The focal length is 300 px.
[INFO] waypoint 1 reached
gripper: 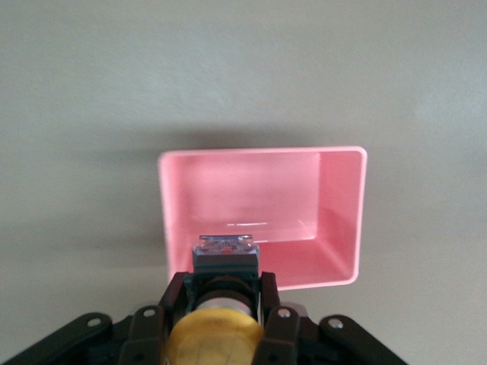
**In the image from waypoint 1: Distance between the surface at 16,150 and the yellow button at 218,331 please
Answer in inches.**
9.5

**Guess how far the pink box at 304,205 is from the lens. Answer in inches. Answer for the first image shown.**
11.3

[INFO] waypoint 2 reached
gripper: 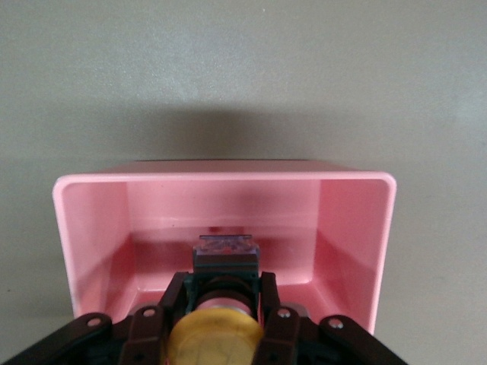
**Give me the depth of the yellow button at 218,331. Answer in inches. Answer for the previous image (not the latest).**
4.3

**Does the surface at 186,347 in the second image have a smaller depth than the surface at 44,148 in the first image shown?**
Yes

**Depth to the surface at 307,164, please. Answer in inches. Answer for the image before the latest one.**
10.9

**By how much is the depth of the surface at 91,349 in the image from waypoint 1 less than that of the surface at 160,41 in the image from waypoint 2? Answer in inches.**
2.8

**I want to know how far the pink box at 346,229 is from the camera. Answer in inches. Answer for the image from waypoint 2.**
6.9

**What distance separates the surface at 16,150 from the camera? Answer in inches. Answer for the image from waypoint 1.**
9.6

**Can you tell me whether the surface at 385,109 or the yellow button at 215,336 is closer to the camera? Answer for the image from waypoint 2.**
yellow button at 215,336

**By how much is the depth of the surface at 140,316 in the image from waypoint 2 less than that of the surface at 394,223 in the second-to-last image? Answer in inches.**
7.6

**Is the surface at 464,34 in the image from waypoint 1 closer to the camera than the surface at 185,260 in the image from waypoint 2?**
No

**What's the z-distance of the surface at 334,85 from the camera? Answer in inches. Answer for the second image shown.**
7.4

